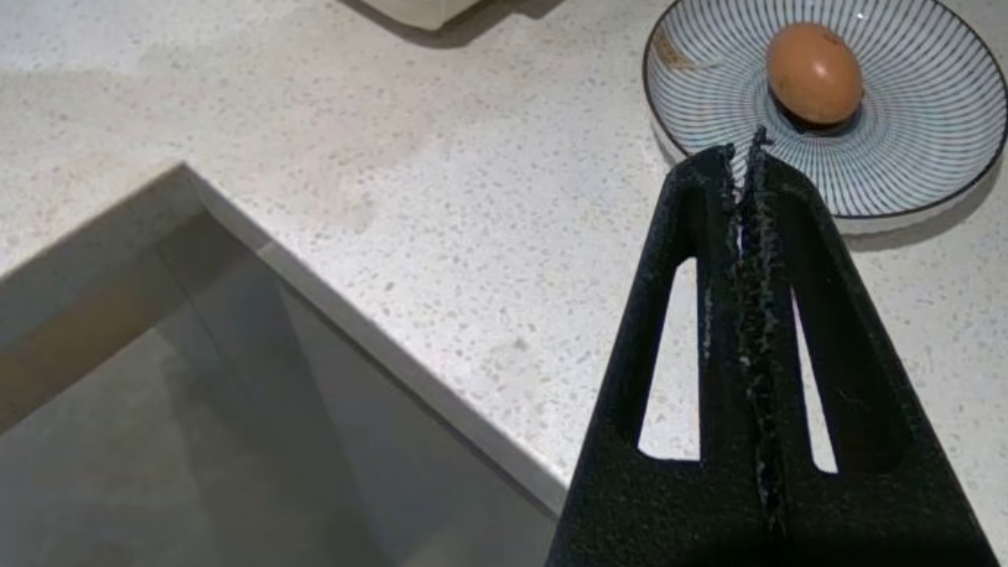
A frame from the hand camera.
Horizontal centring requires the egg to move toward the left.
camera-frame move from the striped plate at <897, 169> to the egg at <812, 66>: 4.4 centimeters to the left, 4.9 centimeters up and 1.1 centimeters back
